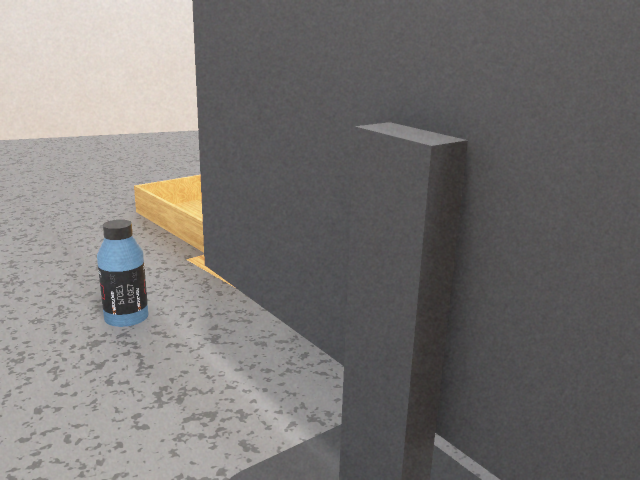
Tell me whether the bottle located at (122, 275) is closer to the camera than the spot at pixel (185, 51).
Yes
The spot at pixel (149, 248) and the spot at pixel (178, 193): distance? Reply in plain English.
Measured in 3D, the distance from the spot at pixel (149, 248) to the spot at pixel (178, 193) is 21cm.
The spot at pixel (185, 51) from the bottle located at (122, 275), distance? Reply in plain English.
The actual distance between the spot at pixel (185, 51) and the bottle located at (122, 275) is close to 335cm.
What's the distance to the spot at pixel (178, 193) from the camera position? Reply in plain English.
The depth of the spot at pixel (178, 193) is 109cm.
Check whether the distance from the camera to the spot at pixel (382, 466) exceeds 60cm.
No
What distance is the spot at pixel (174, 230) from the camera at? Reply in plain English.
The z-distance from the camera to the spot at pixel (174, 230) is 95cm.
